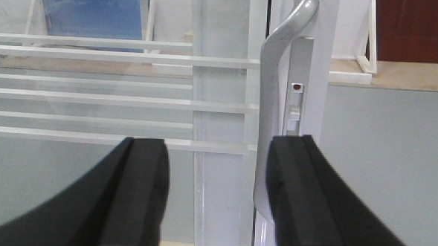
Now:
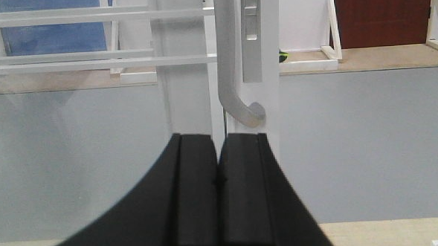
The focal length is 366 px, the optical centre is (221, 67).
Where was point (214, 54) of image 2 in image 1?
[253, 148]
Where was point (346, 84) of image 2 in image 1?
[376, 101]
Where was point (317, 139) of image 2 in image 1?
[340, 160]
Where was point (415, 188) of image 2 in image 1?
[433, 230]
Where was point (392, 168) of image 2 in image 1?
[413, 204]
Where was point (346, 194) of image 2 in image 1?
hidden
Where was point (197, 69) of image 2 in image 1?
[233, 159]
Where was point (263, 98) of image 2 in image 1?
hidden
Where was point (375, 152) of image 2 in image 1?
[398, 184]
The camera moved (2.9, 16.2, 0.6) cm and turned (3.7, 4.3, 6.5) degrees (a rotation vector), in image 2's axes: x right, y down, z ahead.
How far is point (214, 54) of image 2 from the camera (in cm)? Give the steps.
Same point in image 1: (253, 148)
Lens distortion: small
Without the rotation = (253, 148) rotated by (-3.7, -4.3, -6.5) degrees = (236, 170)
Parallax in y = 170 − 54 = 116 px
Pixels from centre = 170 − 67 = 103 px
Depth = (focal length × move down − pixels from centre × move ahead) ÷ parallax = (366 × 16.2 − 103 × 0.6) ÷ 116 = (5929.2 − 61.8) ÷ 116 = 5867.4 ÷ 116 = 50.6 cm
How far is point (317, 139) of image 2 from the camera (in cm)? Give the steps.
Same point in image 1: (340, 160)
Lens distortion: small
Without the rotation = (340, 160) rotated by (-3.7, -4.3, -6.5) degrees = (323, 171)
Parallax in y = 171 − 139 = 32 px
Pixels from centre = 171 − 67 = 104 px
Depth = (focal length × move down − pixels from centre × move ahead) ÷ parallax = (366 × 16.2 − 104 × 0.6) ÷ 32 = (5929.2 − 62.4) ÷ 32 = 5866.8 ÷ 32 = 183.3 cm
